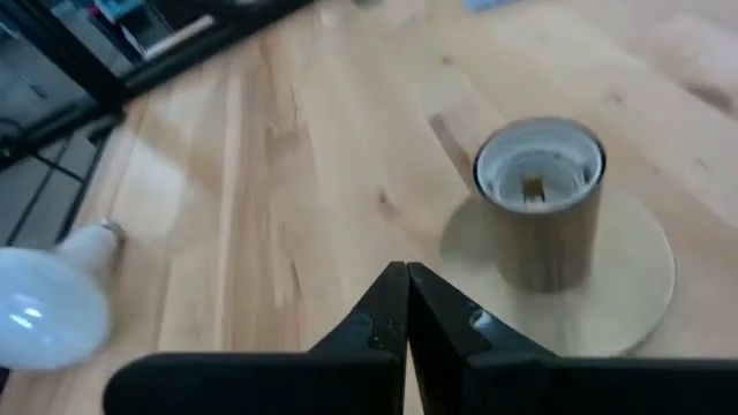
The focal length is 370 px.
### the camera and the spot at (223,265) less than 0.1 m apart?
No

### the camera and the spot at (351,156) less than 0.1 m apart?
No

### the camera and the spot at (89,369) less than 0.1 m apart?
No

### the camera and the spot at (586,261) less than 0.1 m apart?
No

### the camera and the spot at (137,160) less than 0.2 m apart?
No

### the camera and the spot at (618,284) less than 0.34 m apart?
Yes

